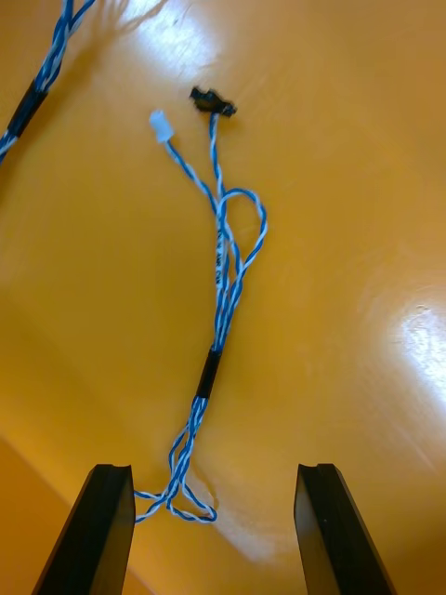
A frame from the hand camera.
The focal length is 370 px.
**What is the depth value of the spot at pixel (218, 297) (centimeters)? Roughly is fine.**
13 cm

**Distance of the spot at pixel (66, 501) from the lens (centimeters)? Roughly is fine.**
16 cm

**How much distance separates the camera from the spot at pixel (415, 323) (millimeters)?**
129 mm

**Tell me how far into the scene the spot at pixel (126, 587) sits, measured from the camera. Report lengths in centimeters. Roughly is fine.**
16 cm

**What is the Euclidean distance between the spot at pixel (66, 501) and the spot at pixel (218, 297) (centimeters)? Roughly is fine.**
12 cm

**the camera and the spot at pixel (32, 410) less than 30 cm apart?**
yes

